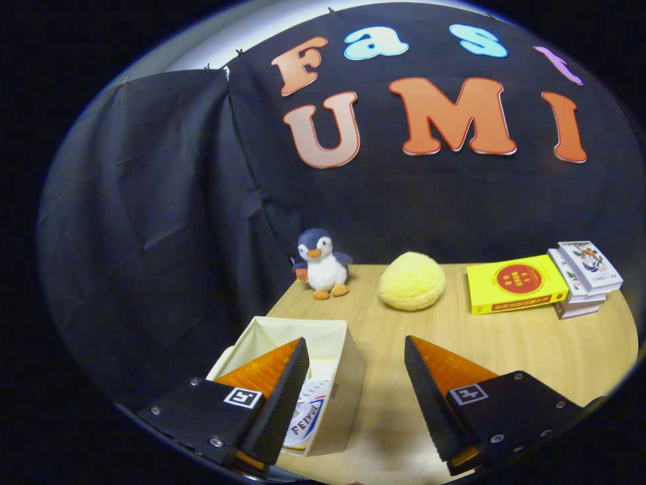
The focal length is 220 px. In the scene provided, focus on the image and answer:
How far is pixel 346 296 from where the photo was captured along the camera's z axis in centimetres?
61.0

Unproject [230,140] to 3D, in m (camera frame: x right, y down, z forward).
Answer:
(-0.442, -0.534, 0.855)

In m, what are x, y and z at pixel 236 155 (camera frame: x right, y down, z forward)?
(-0.403, -0.445, 0.879)

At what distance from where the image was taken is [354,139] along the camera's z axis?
0.658 m

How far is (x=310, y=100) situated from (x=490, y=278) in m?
0.882

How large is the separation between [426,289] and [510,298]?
20.6cm

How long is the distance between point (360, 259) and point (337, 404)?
709 mm

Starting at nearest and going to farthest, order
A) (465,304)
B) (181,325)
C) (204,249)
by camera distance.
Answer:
(465,304) < (181,325) < (204,249)

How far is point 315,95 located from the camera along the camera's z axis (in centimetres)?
64.0

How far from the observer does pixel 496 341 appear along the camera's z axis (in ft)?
0.998

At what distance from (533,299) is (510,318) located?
7.8cm

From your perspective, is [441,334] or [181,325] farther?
[181,325]

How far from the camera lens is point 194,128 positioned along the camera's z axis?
2.389ft

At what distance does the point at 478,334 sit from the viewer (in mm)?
343

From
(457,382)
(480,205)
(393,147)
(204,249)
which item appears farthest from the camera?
(204,249)

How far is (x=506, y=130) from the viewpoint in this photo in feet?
1.231

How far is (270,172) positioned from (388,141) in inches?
21.02

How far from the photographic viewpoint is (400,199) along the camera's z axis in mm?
678

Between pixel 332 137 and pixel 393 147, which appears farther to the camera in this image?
pixel 332 137

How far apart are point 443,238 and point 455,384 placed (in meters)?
0.680

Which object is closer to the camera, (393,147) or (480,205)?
(480,205)

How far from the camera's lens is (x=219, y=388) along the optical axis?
0.069m

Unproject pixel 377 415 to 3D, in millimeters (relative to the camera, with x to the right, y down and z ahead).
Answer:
(79, 342, 256)
